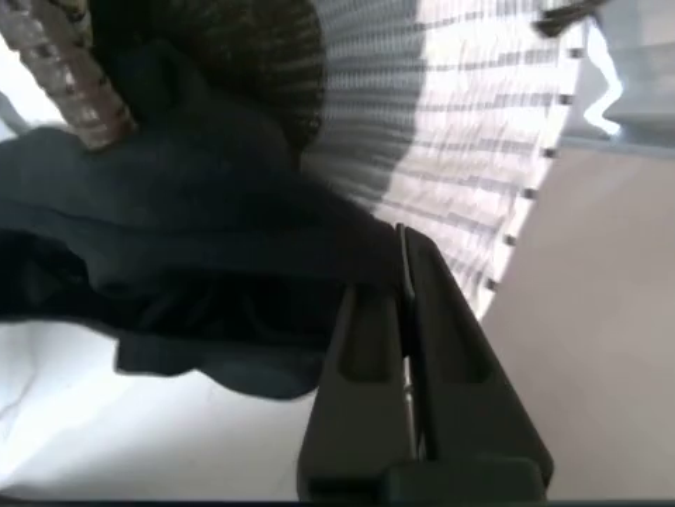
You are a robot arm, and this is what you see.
<question>Is pixel (557, 23) more distant from the camera than 17 centimeters? Write 1 for yes and 0 for no.</question>
<answer>1</answer>
<question>Depth of pixel (571, 40) from the viewer, in cm? Just the number.</question>
<answer>29.0</answer>
<question>What is the direct line distance between pixel (161, 387) and pixel (557, 23), in cm? Just the number.</question>
<answer>65.3</answer>
<question>Could you check if pixel (161, 387) is closer to the camera than 100 centimeters? Write 1 for yes and 0 for no.</question>
<answer>1</answer>
